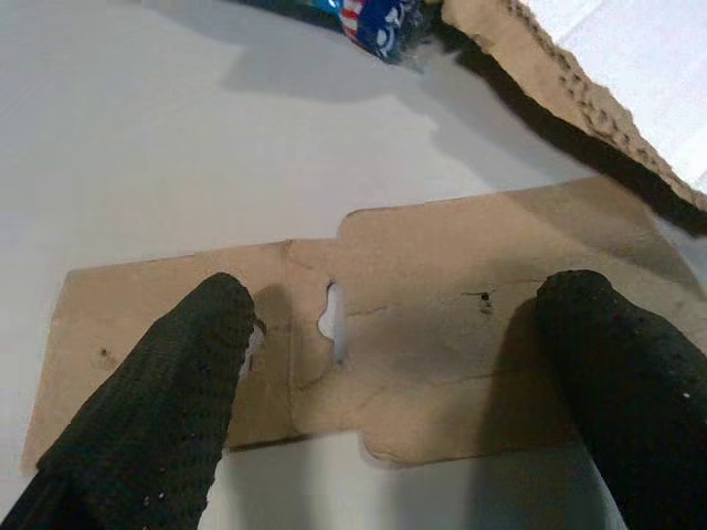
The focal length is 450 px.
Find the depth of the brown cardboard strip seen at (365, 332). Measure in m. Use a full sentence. The brown cardboard strip seen at (365, 332) appears at a camera distance of 0.112m.
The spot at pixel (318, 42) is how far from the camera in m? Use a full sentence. Measured from the camera, the spot at pixel (318, 42) is 0.182m away.
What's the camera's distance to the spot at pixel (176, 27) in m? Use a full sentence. Looking through the camera, the spot at pixel (176, 27) is about 0.203m away.
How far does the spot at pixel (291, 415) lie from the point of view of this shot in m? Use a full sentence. The distance from the camera to the spot at pixel (291, 415) is 0.106m.
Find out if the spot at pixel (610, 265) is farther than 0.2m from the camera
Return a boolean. false
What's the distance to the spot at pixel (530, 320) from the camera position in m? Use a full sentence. The z-distance from the camera to the spot at pixel (530, 320) is 0.108m.
